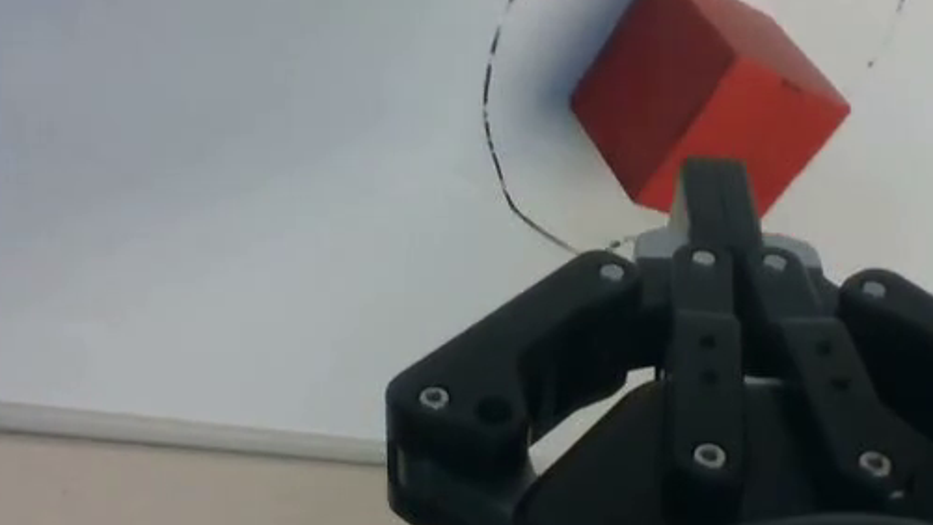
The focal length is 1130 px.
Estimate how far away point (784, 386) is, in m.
0.156
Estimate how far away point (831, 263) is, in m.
0.471
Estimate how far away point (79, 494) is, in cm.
41.0
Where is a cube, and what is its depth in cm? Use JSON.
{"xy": [693, 77], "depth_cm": 29.9}
